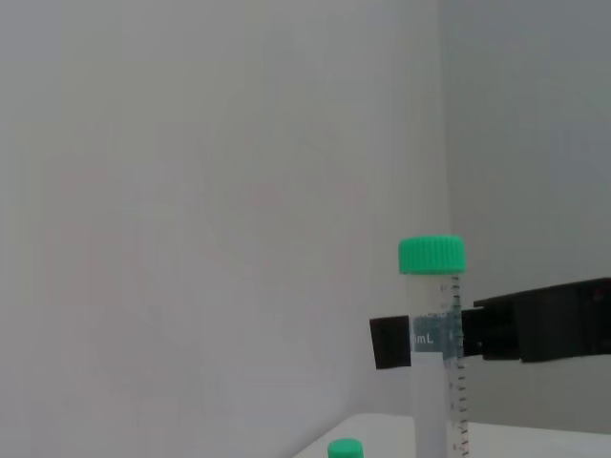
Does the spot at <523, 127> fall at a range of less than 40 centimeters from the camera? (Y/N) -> N
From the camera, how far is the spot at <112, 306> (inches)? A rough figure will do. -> I'd estimate 18 inches.
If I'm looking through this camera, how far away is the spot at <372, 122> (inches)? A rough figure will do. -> Maybe 34 inches.
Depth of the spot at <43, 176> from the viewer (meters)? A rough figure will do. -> Estimated at 0.42 meters.
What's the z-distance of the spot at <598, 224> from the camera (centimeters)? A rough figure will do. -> I'd say 95 centimeters.
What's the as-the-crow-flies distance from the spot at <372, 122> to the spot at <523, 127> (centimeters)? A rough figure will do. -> It comes to 32 centimeters.
